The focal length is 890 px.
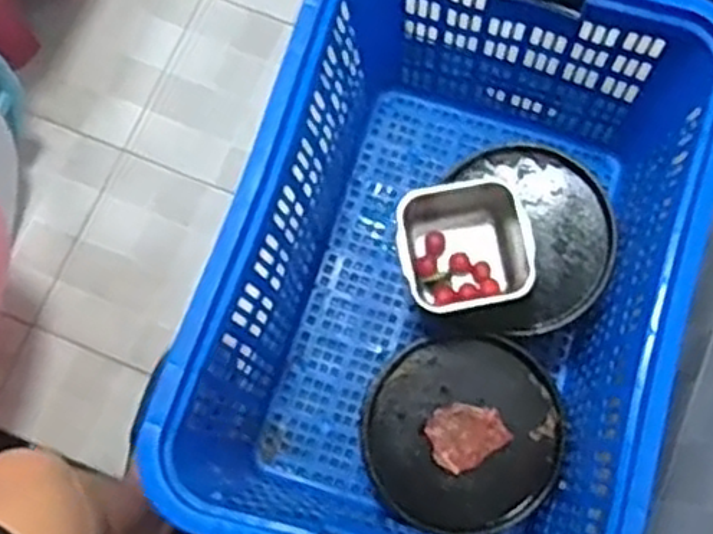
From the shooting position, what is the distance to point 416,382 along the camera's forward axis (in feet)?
3.382

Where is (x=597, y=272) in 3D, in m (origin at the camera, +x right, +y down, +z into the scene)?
(0.286, 0.007, 1.035)

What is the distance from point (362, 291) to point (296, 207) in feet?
0.751

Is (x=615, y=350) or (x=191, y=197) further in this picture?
(x=191, y=197)

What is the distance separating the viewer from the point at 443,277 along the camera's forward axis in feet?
3.459

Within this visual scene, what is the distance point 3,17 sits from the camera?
135.8 cm

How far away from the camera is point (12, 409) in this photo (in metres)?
1.340

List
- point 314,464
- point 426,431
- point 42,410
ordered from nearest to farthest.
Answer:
point 426,431
point 314,464
point 42,410

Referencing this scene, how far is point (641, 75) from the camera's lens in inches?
40.55

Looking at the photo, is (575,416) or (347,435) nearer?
(575,416)

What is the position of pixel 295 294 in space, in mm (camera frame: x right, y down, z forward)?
(-78, 35, 1156)

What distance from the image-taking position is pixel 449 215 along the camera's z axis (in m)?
1.059

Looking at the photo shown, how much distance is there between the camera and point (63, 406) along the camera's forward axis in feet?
4.405

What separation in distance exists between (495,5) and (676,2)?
0.200m

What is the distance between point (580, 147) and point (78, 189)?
2.487ft

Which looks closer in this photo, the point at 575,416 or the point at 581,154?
the point at 575,416

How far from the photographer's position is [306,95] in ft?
3.047

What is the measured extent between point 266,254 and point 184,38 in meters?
0.626

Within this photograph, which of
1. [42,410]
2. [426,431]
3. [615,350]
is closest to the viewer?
[615,350]

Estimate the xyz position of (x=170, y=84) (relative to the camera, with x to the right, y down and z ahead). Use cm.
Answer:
(-28.1, -27.7, 137.1)

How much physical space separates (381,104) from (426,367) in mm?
388

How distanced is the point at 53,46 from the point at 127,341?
491 mm

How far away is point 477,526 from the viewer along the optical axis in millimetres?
1005
